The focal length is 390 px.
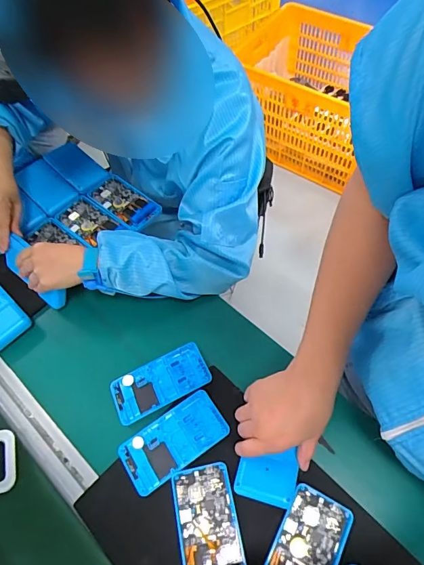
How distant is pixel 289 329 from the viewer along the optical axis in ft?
4.694

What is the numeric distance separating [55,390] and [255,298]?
0.956 metres

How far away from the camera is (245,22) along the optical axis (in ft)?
5.045

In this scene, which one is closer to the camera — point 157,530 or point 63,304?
point 157,530

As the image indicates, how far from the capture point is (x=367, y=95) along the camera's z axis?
1.151 ft

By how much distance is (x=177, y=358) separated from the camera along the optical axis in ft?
1.865

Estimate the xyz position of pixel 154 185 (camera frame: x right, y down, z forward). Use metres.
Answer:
(-0.108, -0.180, 0.727)

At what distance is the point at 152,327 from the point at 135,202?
24.4cm

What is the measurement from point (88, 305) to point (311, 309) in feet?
1.216

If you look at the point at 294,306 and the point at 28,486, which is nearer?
the point at 28,486

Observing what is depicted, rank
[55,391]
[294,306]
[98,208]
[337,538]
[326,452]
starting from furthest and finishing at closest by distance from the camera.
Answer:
[294,306]
[98,208]
[55,391]
[326,452]
[337,538]

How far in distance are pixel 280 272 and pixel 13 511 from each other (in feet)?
3.733

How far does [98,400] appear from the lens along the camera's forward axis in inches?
22.11

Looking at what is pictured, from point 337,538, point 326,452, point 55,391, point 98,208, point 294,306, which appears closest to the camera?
point 337,538

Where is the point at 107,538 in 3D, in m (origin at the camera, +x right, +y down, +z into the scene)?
(-0.128, 0.313, 0.475)

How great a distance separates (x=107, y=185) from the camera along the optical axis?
731 millimetres

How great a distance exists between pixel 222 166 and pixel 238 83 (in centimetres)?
11.8

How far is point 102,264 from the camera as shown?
21.35 inches

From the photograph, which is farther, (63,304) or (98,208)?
(98,208)

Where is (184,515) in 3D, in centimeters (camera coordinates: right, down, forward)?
(-3.3, 27.9, 46.7)

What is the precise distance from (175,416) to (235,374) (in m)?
0.106

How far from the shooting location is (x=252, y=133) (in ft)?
1.964

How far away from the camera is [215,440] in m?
0.507
